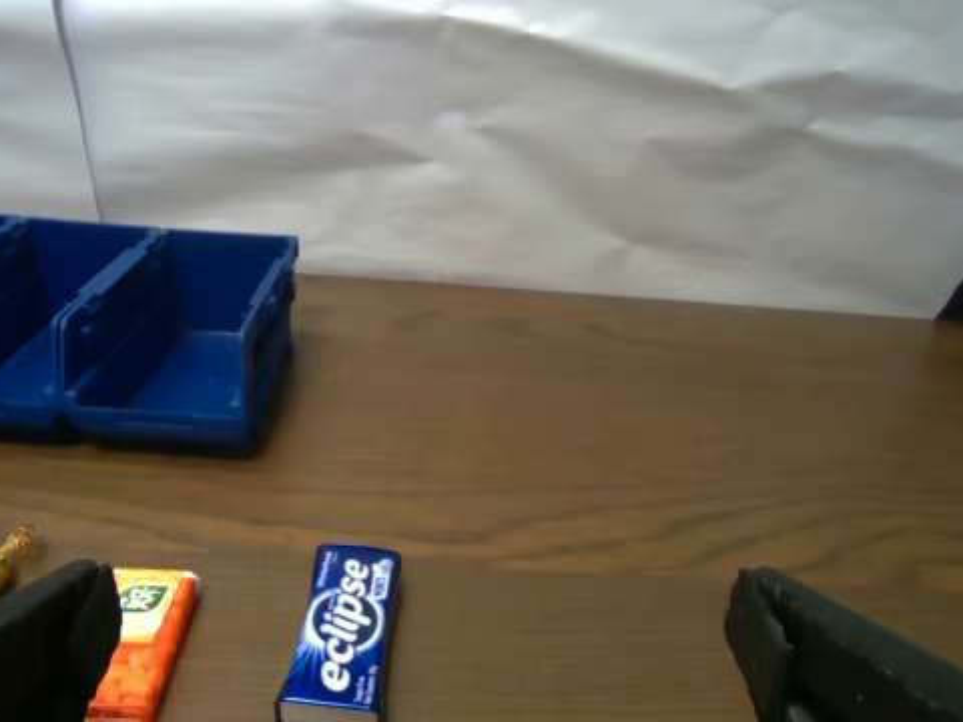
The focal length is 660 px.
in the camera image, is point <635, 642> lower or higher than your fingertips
lower
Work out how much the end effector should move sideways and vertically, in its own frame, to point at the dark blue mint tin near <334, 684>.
3.6 cm to the left / 13.9 cm down
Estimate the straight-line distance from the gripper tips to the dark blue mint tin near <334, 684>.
16.4 cm
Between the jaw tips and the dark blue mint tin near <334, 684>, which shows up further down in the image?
the dark blue mint tin near <334, 684>
